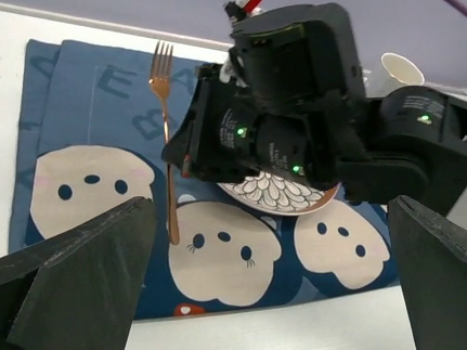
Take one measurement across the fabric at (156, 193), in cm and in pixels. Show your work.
Real size ~ 42.7 cm
Edge pixels: (20, 119), (342, 294)
Size in pixels = sqrt((342 - 20)**2 + (294 - 119)**2) = 366 px
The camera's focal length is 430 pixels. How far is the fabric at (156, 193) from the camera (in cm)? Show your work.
Depth = focal length * real size / size in pixels = 430 * 42.7 / 366 = 50.2 cm
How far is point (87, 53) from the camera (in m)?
0.60
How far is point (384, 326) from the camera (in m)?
0.49
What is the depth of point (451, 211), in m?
0.26
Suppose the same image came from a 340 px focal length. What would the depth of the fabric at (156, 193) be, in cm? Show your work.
Depth = focal length * real size / size in pixels = 340 * 42.7 / 366 = 39.7 cm
